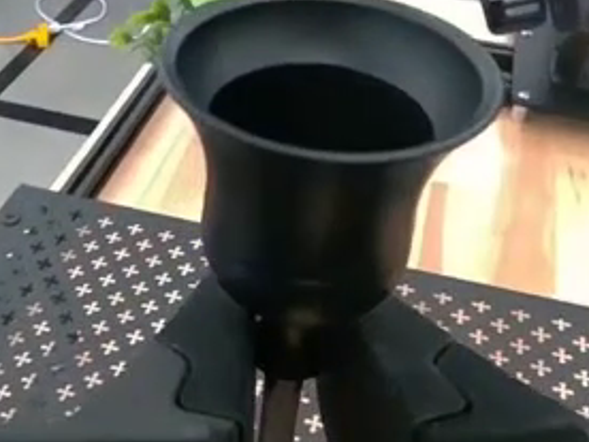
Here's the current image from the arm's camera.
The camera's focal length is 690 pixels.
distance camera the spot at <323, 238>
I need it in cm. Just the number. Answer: 7.7
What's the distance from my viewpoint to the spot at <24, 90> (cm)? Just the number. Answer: 198.6
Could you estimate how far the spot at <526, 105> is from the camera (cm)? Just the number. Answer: 60.5
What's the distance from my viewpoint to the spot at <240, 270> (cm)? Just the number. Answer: 8.2
